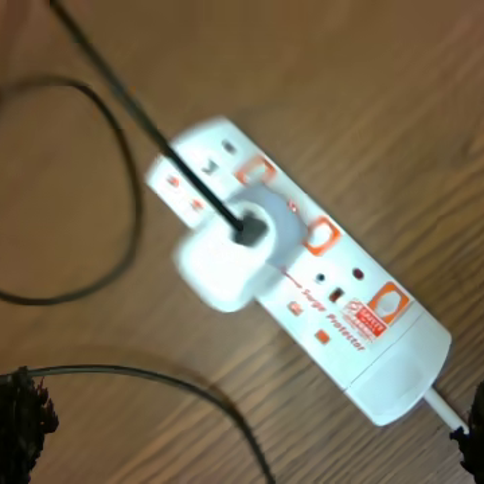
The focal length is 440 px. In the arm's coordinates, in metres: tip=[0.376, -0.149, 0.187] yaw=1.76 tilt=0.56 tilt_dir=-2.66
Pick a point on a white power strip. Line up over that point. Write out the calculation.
White power strip: pixel (352, 316)
Where the gripper would land: (312, 329)
Error right in the image ≈ 0.024 m
Error up in the image ≈ 0.008 m
Image right, in the arm's axes = (cos(yaw), sin(yaw)) = (cos(1.76), sin(1.76)) = (-0.188, 0.982)
Image up, in the arm's axes = (-sin(yaw), cos(yaw)) = (-0.982, -0.188)
Move = error right × image right + error up × image up = 0.024 × (-0.188, 0.982) + 0.008 × (-0.982, -0.188) = (-0.012, 0.022) m
Goal = tip + move = (0.376, -0.149) + (-0.012, 0.022) = (0.364, -0.127) m
Length of the move = √((-0.012)² + 0.022²) = 0.025 m
Lined up to begin with (within 0.02 m)? 0.025 ≥ 0.02, so no
